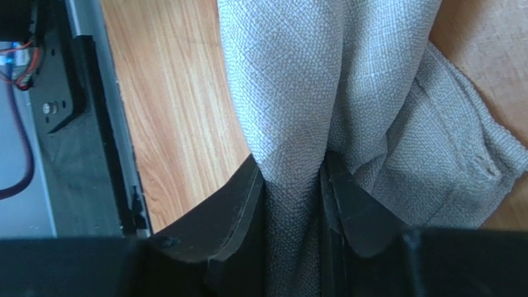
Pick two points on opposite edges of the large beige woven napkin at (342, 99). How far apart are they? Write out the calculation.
Physical span ≈ 6.6 cm
Edges: (237, 114), (469, 82)
Apparent span = √((469 − 237)² + (114 − 82)²) = 234 px
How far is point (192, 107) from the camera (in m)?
0.219
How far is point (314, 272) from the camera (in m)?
0.123
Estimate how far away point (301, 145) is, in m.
0.115
